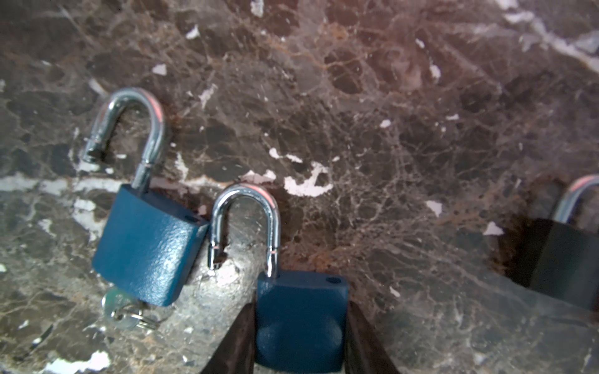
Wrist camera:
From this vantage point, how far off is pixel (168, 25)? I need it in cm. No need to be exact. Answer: About 9 centimetres.
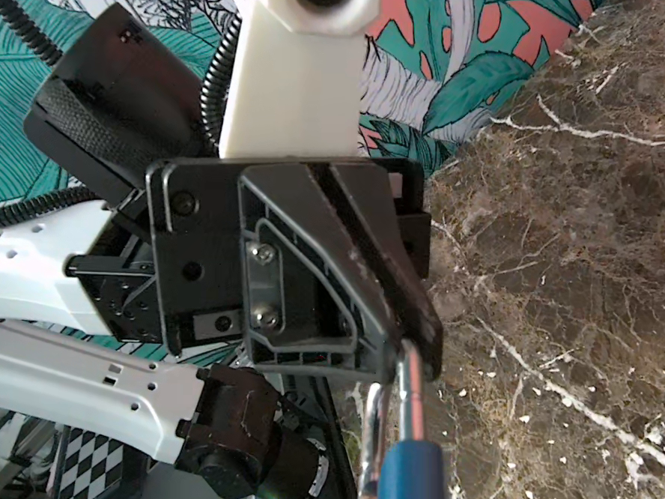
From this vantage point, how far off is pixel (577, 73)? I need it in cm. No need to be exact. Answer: About 58 centimetres.
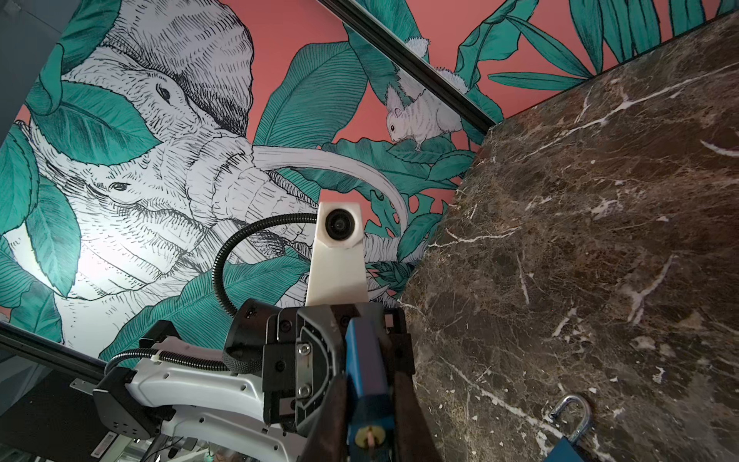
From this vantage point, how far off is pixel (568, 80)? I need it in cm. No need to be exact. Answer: About 51 centimetres.
